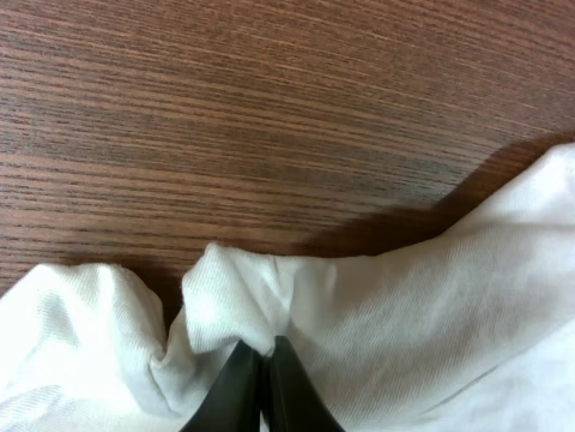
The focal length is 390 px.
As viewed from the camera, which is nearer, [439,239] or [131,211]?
[131,211]

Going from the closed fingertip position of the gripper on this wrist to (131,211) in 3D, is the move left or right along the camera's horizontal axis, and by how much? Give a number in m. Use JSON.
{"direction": "left", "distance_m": 0.037}

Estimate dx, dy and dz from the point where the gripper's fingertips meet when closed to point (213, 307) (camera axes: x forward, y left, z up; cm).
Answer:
(0.7, 1.4, 1.0)

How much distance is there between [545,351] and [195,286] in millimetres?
133

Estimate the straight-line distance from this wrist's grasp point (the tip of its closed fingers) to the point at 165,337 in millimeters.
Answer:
30

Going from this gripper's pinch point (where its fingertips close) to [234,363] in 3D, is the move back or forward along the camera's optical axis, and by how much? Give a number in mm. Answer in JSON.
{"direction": "back", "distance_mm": 19}

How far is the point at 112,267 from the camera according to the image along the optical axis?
101 millimetres

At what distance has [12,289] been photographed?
0.317ft

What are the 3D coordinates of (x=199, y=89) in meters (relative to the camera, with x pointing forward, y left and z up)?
(0.106, 0.024, 0.035)

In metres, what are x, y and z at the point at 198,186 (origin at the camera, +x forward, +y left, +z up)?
(0.109, 0.025, 0.008)

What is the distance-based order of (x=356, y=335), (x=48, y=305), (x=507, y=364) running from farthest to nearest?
1. (x=507, y=364)
2. (x=356, y=335)
3. (x=48, y=305)

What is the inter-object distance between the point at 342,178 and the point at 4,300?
0.099 meters

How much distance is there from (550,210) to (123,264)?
14.1 cm

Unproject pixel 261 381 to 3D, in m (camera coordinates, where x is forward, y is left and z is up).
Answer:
(0.079, 0.005, -0.034)

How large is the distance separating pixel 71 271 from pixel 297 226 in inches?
2.52

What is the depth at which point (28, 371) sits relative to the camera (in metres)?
0.098

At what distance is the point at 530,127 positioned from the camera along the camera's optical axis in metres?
0.139

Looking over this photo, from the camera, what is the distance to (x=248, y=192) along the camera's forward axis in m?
0.113

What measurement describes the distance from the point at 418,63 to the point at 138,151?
0.089 m

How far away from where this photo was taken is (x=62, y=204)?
0.099m

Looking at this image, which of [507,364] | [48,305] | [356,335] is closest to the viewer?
[48,305]

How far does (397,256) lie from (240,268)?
5.0cm

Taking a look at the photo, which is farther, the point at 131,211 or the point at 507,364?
the point at 507,364

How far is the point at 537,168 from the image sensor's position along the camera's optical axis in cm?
13.6

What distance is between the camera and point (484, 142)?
0.442 feet

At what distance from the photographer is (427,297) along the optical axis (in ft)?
0.403

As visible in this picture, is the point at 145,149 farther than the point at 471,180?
No
